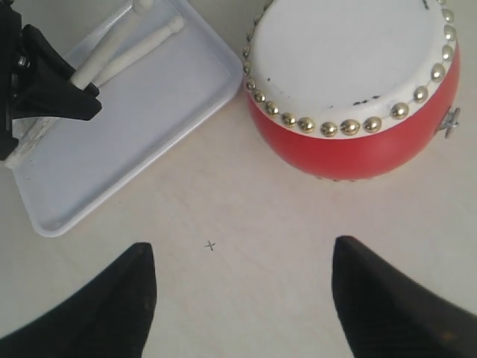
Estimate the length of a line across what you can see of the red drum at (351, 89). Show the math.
Actual span ≈ 12.4 cm
Edges: (247, 89), (457, 89)
Span in the image = 457 − 247 = 210 px
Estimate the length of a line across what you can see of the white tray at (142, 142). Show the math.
Actual span ≈ 26.3 cm
Edges: (24, 204), (214, 30)
Span in the image = √((214 − 24)² + (204 − 30)²) = 258 px
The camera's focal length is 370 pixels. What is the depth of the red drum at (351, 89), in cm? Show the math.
Distance = focal length × actual span / span in the image = 370 × 12.4 / 210 = 21.8 cm
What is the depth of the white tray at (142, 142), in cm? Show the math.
Distance = focal length × actual span / span in the image = 370 × 26.3 / 258 = 37.7 cm
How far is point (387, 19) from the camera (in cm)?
20.6
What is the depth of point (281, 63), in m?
0.218
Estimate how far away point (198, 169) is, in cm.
33.5
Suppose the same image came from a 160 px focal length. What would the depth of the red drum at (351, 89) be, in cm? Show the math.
Distance = focal length × actual span / span in the image = 160 × 12.4 / 210 = 9.4 cm
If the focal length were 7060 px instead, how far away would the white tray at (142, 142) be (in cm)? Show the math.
Distance = focal length × actual span / span in the image = 7060 × 26.3 / 258 = 719.7 cm
